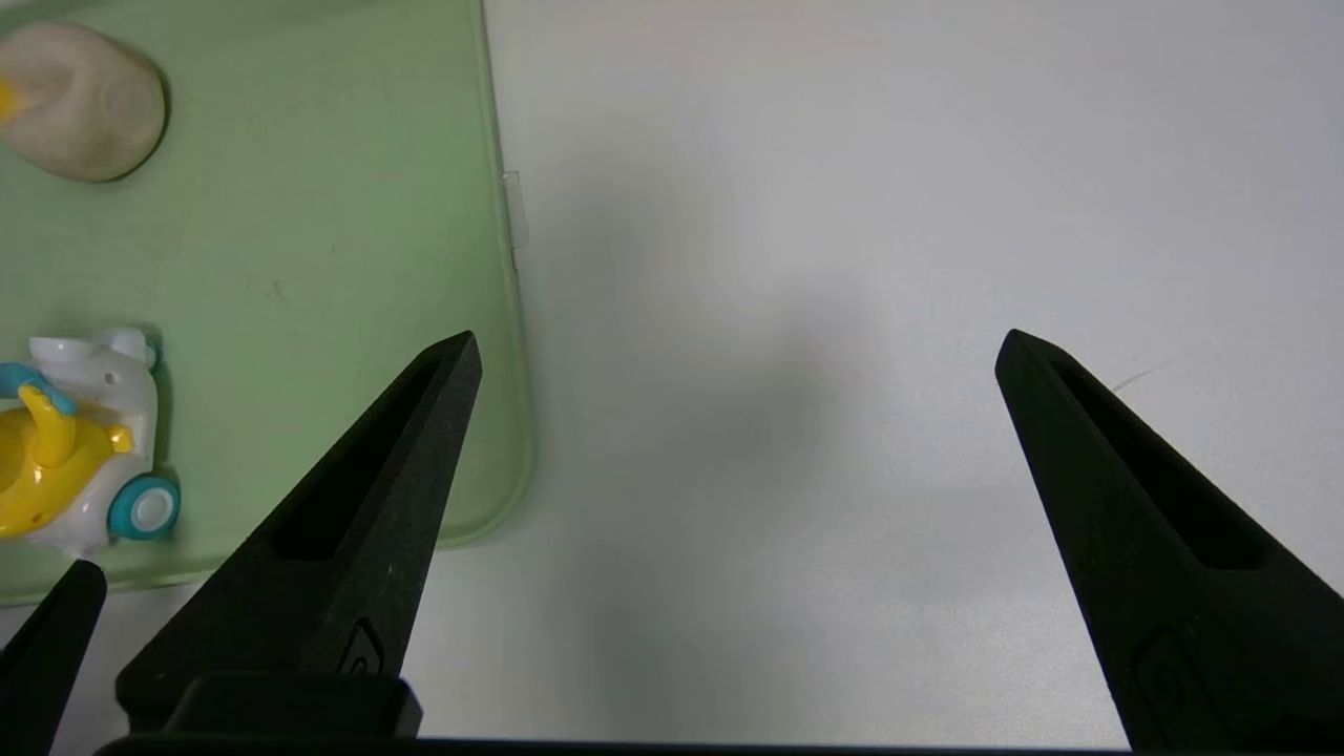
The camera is 24.4 centimeters above the table.
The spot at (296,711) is 19.3 centimeters above the table.
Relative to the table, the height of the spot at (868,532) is 0.0 centimeters.
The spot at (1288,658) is 17.4 centimeters above the table.
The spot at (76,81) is 3.9 centimeters above the table.
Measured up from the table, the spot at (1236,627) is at 17.3 centimeters.
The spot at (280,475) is 0.0 centimeters above the table.
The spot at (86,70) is 3.8 centimeters above the table.
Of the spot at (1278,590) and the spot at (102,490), the spot at (102,490) is lower.
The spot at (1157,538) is 16.3 centimeters above the table.
